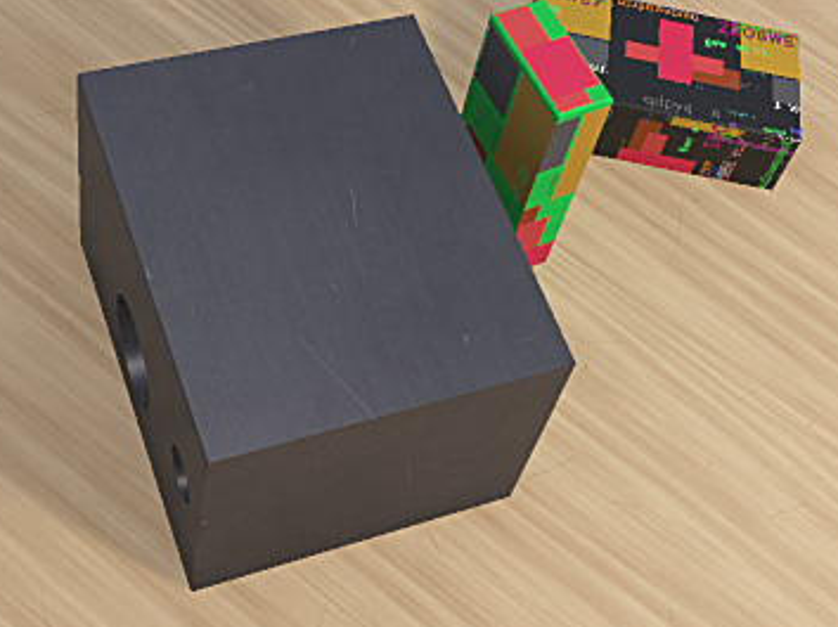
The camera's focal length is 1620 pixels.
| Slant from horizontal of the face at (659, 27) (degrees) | 0 |
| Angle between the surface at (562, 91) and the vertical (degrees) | 89 |
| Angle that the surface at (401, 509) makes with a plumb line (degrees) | 0 |
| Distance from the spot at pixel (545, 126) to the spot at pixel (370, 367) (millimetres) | 79 |
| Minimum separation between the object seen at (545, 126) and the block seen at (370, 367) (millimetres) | 16 |
